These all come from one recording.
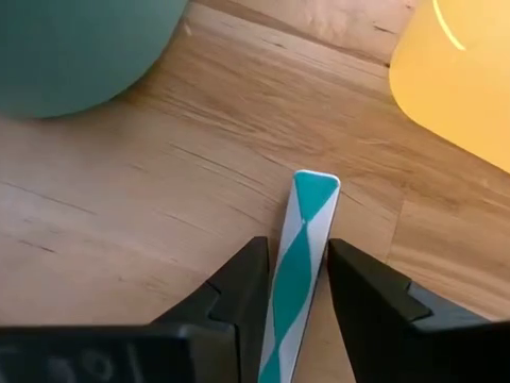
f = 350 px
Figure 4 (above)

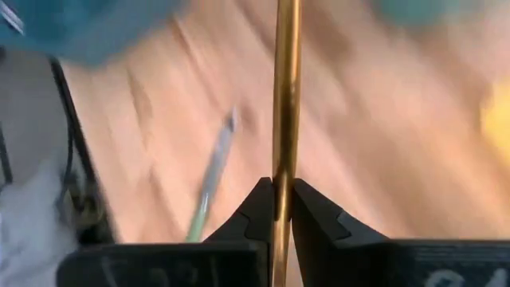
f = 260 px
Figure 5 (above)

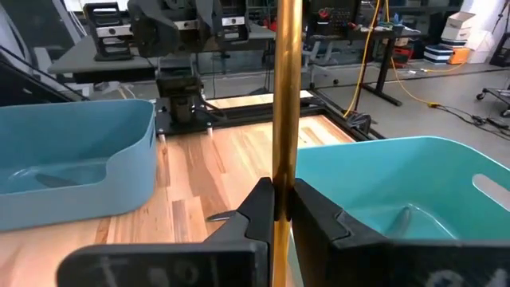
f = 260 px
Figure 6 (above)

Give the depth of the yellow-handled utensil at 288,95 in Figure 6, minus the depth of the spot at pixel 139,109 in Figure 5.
-30.6 centimeters.
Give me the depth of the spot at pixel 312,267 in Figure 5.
7.3 centimeters.
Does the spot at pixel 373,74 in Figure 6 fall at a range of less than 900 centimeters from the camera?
Yes.
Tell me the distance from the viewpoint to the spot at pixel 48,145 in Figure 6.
46.4 centimeters.
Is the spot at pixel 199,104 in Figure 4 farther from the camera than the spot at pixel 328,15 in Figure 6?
No.
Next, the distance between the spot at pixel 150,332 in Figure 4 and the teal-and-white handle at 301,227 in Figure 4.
7.3 centimeters.
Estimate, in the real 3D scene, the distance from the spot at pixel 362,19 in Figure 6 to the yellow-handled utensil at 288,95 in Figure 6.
267.6 centimeters.
